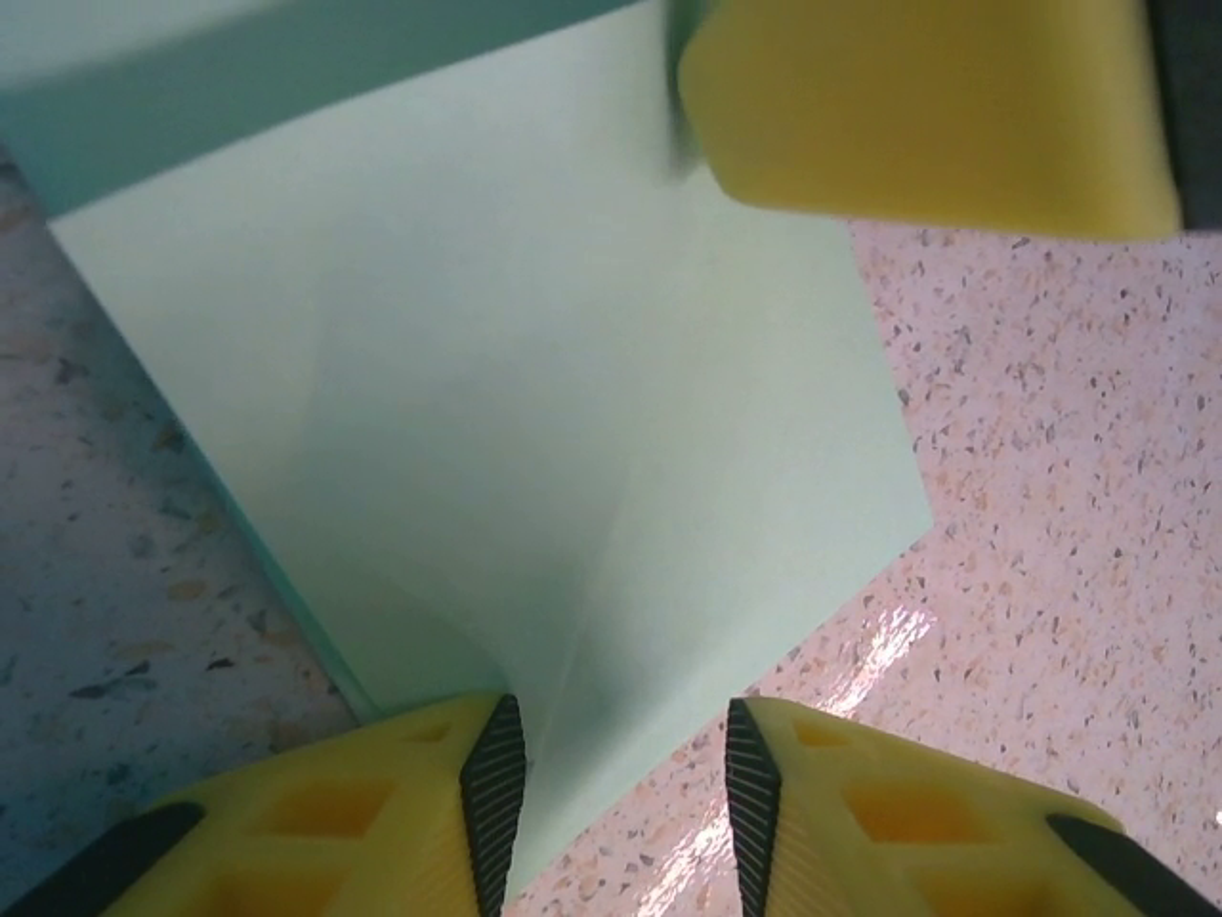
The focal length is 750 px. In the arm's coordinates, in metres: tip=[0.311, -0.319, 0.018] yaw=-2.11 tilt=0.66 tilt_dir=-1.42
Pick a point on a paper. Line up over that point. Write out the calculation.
Paper: at (545, 409)
Where the gripper would land: (589, 707)
Error right in the image ≈ -0.007 m
Error up in the image ≈ 0.040 m
Image right, in the arm's axes = (cos(yaw), sin(yaw)) = (cos(-2.11), sin(-2.11)) = (-0.513, -0.858)
Image up, in the arm's axes = (-sin(yaw), cos(yaw)) = (0.858, -0.513)
Move = error right * image right + error up * image up = -0.007 * (-0.513, -0.858) + 0.040 * (0.858, -0.513) = (0.038, -0.015) m
Goal = tip + move = (0.311, -0.319) + (0.038, -0.015) = (0.349, -0.334) m
Length of the move = sqrt(0.038^2 + (-0.015)^2) = 0.041 m
Lined up to begin with (within 0.02 m)? 0.041 >= 0.02, so no
